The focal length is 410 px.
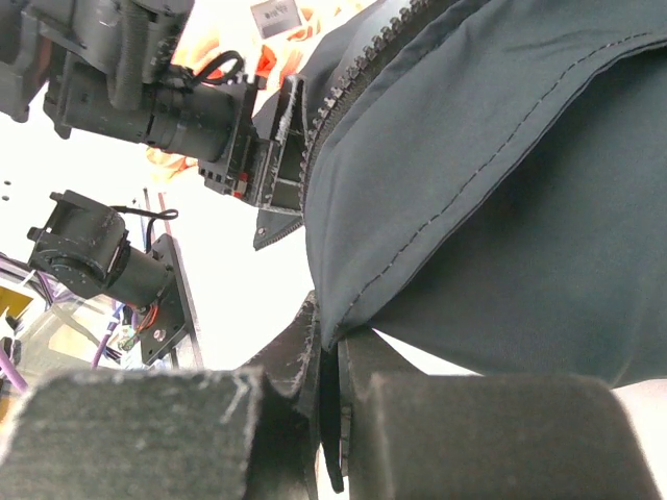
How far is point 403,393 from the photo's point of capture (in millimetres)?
33

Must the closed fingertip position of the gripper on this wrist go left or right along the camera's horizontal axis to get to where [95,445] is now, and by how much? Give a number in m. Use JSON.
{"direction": "left", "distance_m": 0.017}

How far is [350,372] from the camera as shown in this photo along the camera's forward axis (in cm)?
7.7

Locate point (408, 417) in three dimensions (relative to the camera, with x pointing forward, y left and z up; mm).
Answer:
(32, -6, -13)

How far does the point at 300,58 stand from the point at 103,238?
0.376 meters

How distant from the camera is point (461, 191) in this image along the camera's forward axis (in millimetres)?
111

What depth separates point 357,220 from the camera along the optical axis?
113 millimetres

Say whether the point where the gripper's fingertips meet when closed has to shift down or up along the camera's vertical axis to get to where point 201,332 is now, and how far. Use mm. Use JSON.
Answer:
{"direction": "down", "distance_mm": 63}

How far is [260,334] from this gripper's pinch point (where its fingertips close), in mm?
224

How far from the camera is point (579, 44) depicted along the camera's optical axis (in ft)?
0.426

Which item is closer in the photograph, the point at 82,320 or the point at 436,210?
the point at 436,210

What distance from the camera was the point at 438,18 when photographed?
0.404 feet

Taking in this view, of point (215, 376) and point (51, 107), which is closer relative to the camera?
point (215, 376)

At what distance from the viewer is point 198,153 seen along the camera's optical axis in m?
0.304

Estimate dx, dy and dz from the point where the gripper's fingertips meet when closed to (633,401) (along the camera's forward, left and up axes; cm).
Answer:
(3.8, -14.1, -5.2)

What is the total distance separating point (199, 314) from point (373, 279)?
36.9cm

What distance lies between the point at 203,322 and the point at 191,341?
0.022 meters

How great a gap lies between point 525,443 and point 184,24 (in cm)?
25.6

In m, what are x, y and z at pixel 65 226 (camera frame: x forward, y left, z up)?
(0.388, 0.261, 0.025)

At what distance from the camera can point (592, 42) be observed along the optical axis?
0.131 m

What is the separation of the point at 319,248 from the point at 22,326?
2.776 ft

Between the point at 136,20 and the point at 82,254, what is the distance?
0.261 m

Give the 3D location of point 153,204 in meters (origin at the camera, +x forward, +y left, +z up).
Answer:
(0.668, 0.300, 0.080)

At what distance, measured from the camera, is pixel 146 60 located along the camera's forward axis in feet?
0.753

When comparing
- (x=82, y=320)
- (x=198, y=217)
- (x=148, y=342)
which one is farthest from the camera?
(x=82, y=320)

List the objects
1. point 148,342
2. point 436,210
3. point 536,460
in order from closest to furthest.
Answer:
point 536,460, point 436,210, point 148,342

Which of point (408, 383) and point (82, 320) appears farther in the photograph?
point (82, 320)
